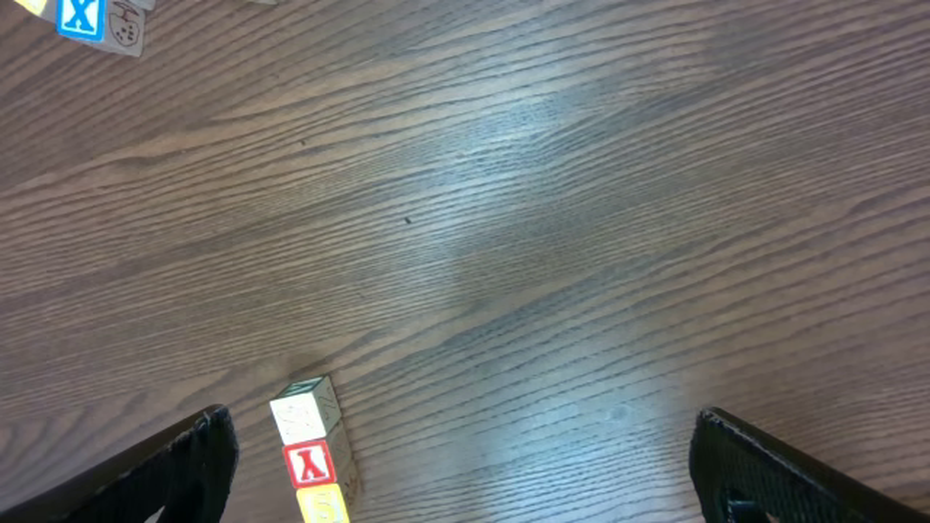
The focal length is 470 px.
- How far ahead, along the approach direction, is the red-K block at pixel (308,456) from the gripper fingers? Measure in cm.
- 14.5 centimetres.
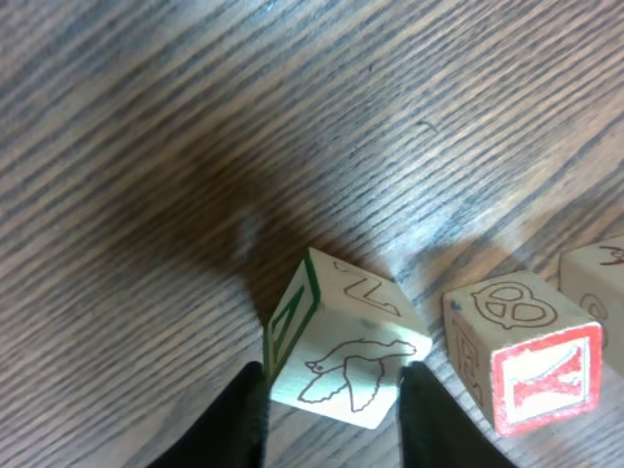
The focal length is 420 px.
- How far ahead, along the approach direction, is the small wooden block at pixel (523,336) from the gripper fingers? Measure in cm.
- 1.2 centimetres.
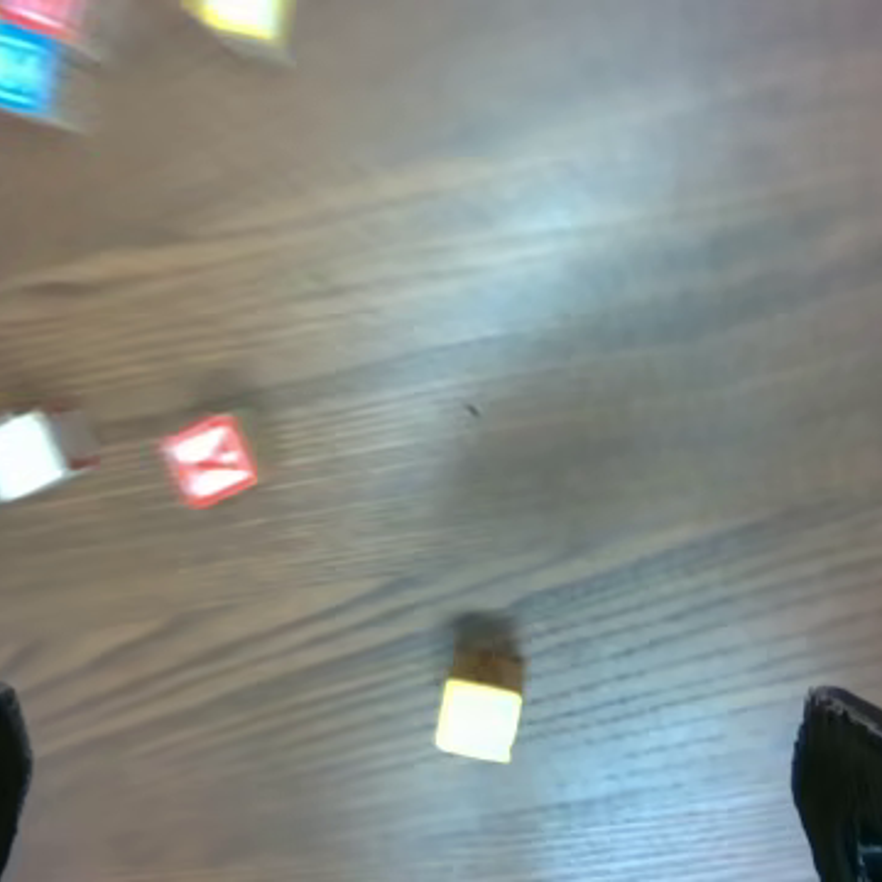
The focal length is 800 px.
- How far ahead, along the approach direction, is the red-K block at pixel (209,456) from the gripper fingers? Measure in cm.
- 21.0 centimetres.
